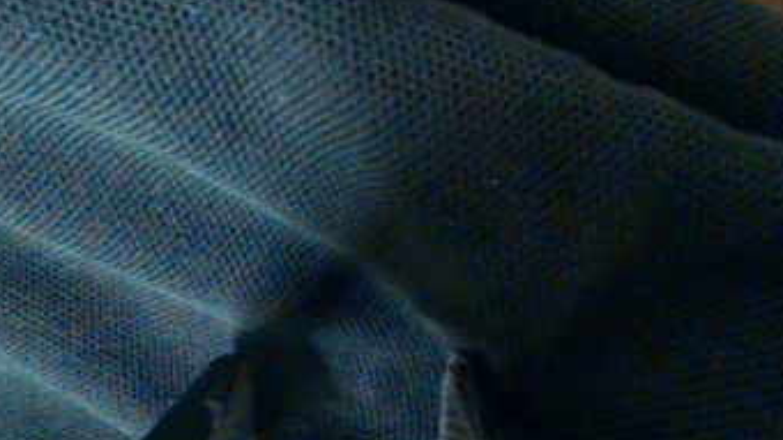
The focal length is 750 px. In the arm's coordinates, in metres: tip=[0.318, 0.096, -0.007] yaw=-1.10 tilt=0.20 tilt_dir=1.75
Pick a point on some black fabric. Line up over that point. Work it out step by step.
Black fabric: at (139, 63)
Going straight down, the gripper lands at: (351, 402)
Gap right in the picture ≈ -0.022 m
Gap up in the picture ≈ 0.046 m
Picture right, in the arm's axes = (cos(yaw), sin(yaw)) = (cos(-1.10), sin(-1.10)) = (0.454, -0.891)
Picture up, in the arm's axes = (-sin(yaw), cos(yaw)) = (0.891, 0.454)
Move = gap right × picture right + gap up × picture up = -0.022 × (0.454, -0.891) + 0.046 × (0.891, 0.454) = (0.031, 0.040) m
Goal = tip + move = (0.318, 0.096) + (0.031, 0.040) = (0.349, 0.136) m
Distance to move = √(0.031² + 0.040²) = 0.051 m
Lined up before moving (within 0.02 m)? 0.051 ≥ 0.02, so no
